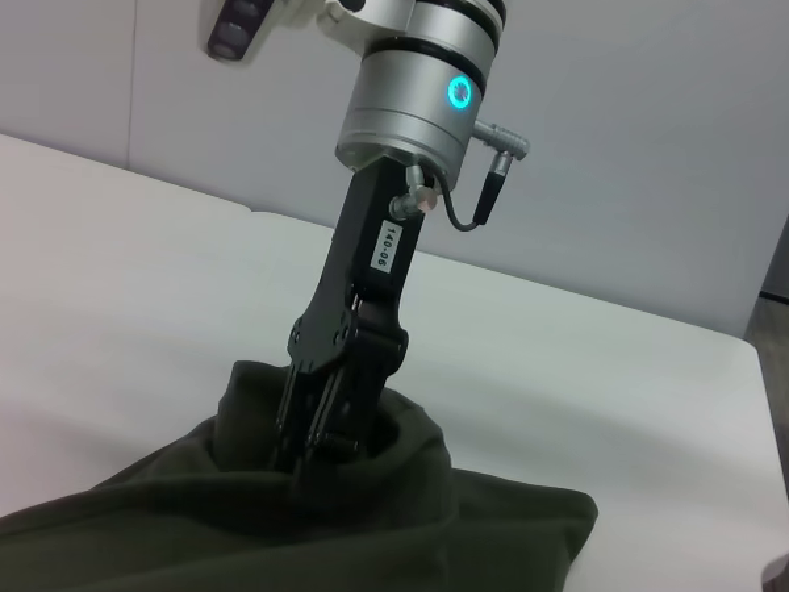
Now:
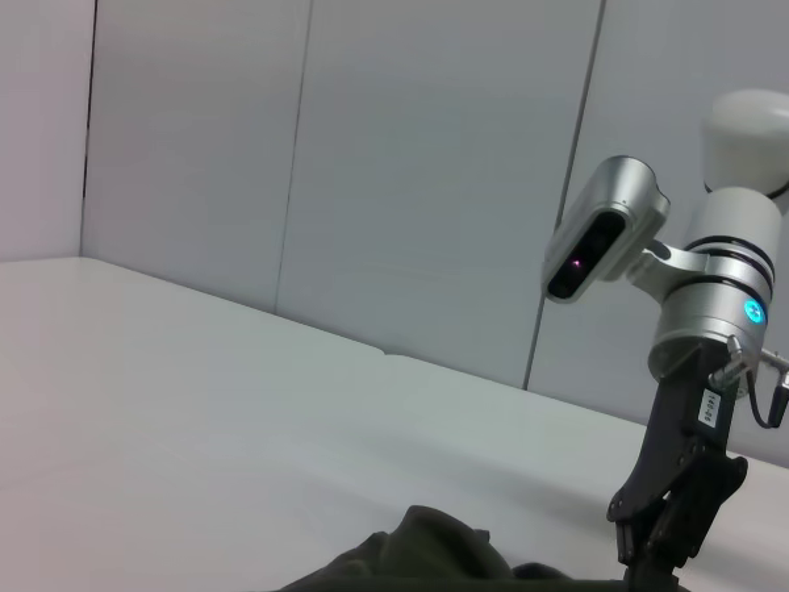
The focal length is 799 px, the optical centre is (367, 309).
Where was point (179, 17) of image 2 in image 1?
out of view
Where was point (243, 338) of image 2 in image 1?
[92, 196]
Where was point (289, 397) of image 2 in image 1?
[145, 260]
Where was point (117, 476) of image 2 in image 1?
out of view
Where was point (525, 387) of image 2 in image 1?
hidden
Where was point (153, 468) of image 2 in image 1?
out of view
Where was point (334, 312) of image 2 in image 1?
[194, 166]
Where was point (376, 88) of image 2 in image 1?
out of view
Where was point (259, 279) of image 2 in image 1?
[107, 130]
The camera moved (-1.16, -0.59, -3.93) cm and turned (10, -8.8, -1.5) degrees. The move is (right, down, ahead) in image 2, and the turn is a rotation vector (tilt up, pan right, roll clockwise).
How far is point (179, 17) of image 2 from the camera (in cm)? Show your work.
In image 1: out of view, so can't triangulate
Estimated depth ≈ 114.1 cm
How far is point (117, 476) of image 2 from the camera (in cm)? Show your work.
In image 1: out of view, so can't triangulate
Estimated depth ≈ 59.9 cm
